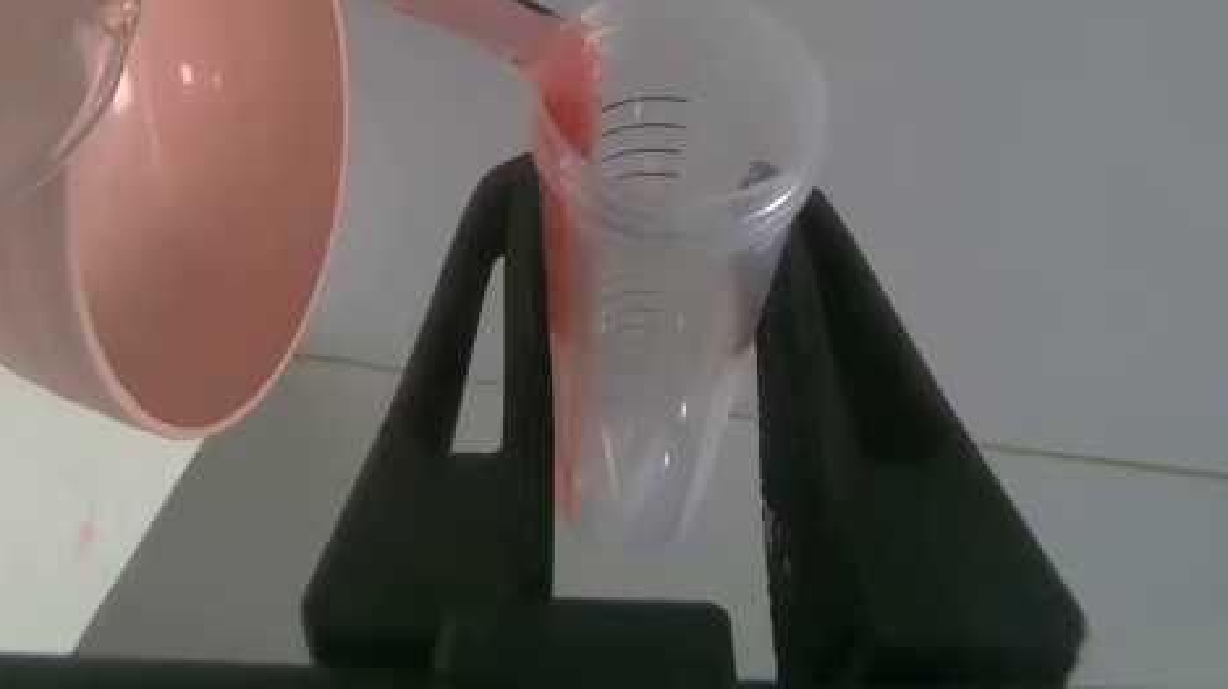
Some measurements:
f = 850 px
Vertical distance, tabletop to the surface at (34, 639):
0 mm.
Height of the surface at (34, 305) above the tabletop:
63 mm.
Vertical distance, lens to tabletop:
180 mm.
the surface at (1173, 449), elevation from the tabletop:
452 mm.
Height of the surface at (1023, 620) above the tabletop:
213 mm.
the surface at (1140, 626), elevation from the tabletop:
431 mm.
